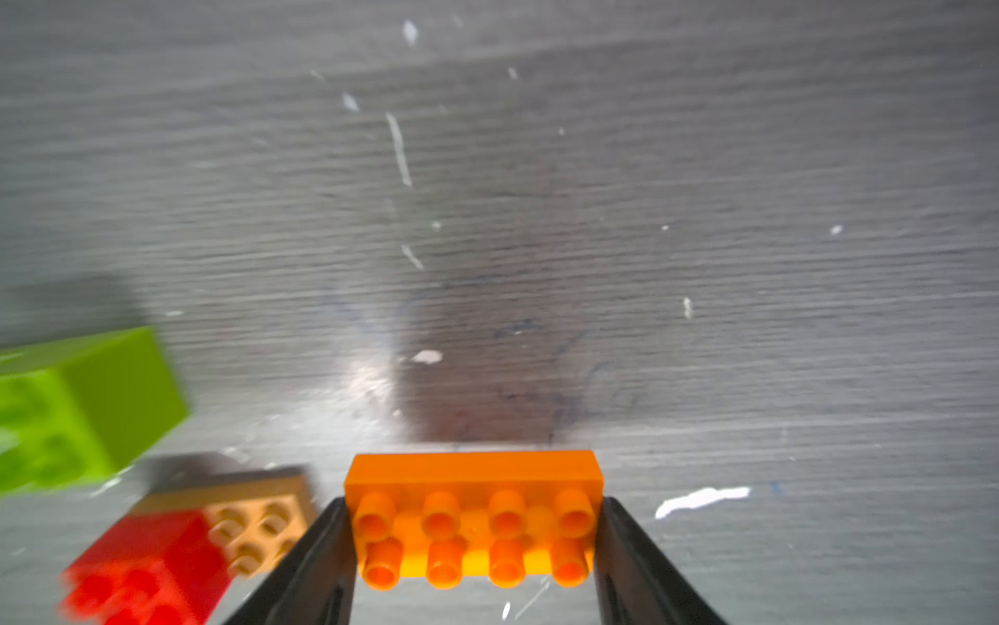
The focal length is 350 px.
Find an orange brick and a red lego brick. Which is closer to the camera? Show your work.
Orange brick: pixel (497, 515), depth ≈ 8.0 cm
Red lego brick: pixel (151, 576), depth ≈ 10.9 cm
Depths: 8.0 < 10.9
Closer to the camera: orange brick
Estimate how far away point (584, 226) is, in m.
0.10
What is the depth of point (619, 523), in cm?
8.2
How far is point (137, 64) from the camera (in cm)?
8.7
